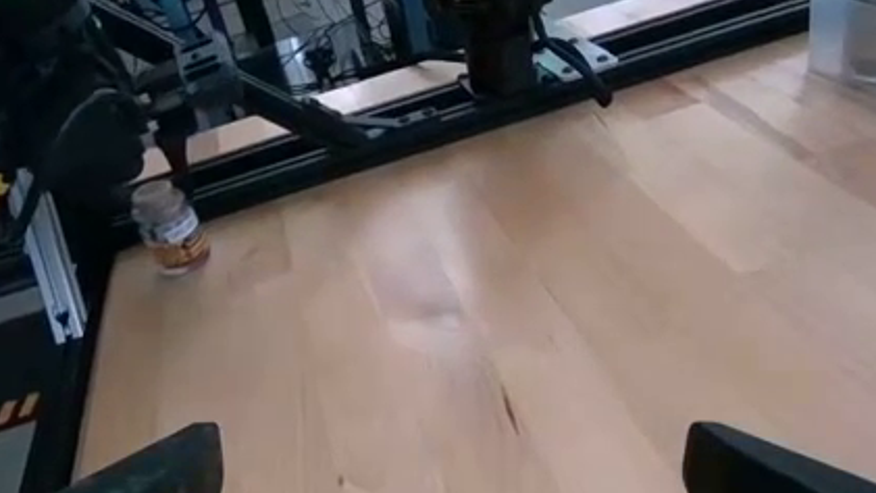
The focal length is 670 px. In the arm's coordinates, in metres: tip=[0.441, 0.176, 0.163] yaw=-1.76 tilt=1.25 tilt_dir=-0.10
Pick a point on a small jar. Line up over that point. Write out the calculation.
Small jar: pixel (165, 213)
Spot straight below the gripper: below the image
Offset right in the image: about -0.203 m
Offset up in the image: about 0.349 m
Image right, in the arm's axes = (cos(yaw), sin(yaw)) = (cos(-1.76), sin(-1.76)) = (-0.188, -0.982)
Image up, in the arm's axes = (-sin(yaw), cos(yaw)) = (0.982, -0.188)
Move = offset right * image right + offset up * image up = -0.203 * (-0.188, -0.982) + 0.349 * (0.982, -0.188) = (0.381, 0.134) m
New position = tip + move = (0.441, 0.176) + (0.381, 0.134) = (0.822, 0.310) m
Distance to move = sqrt(0.381^2 + 0.134^2) = 0.404 m
Already lined up (within 0.02 m)? 0.404 >= 0.02, so no
